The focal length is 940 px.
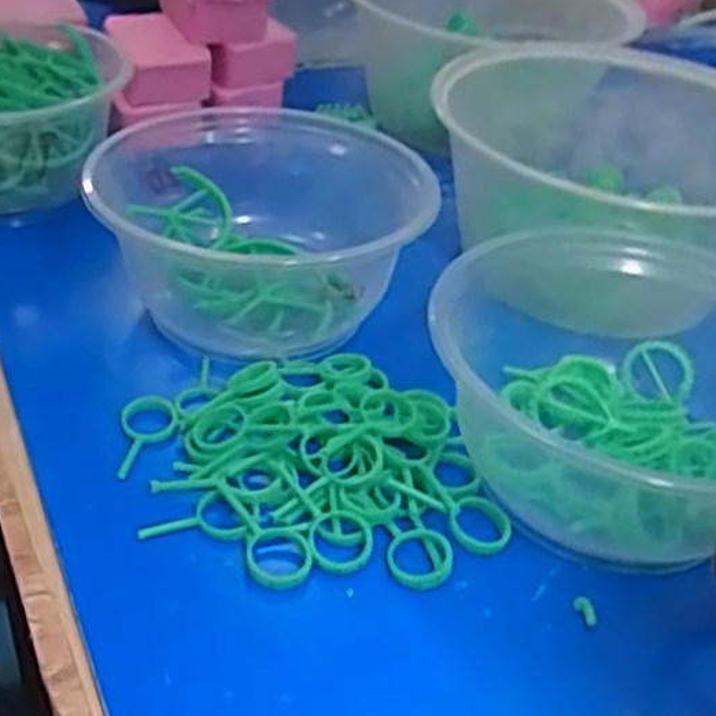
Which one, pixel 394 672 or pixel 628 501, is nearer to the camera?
pixel 394 672

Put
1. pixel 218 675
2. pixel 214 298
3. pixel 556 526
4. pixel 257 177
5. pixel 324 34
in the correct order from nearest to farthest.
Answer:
pixel 218 675, pixel 556 526, pixel 214 298, pixel 257 177, pixel 324 34

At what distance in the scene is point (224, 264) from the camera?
1.216 feet

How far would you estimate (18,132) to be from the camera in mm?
398

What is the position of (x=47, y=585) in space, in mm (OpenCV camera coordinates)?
(-93, 68, 276)

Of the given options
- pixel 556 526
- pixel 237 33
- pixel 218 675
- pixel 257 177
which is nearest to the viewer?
pixel 218 675

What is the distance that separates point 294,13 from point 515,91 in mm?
262

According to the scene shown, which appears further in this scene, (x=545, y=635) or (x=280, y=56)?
(x=280, y=56)

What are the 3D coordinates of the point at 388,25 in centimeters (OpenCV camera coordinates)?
(1.6, -17.3, 49.0)

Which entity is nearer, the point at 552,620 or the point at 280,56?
the point at 552,620

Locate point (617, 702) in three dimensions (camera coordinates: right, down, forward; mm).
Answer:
(72, 96, 268)

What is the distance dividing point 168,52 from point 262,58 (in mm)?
59

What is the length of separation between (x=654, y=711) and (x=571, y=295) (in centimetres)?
17.6

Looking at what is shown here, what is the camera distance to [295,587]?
0.282 m

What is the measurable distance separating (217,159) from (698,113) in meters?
0.233

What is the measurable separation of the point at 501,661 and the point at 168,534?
107mm

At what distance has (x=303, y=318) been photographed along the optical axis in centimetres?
36.8

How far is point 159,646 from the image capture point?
0.850ft

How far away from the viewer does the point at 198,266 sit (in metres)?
0.373

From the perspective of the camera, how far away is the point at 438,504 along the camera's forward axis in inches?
12.15

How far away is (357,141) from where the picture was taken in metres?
0.411

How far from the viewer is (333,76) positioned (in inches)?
23.59

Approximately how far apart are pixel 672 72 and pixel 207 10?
0.783 feet
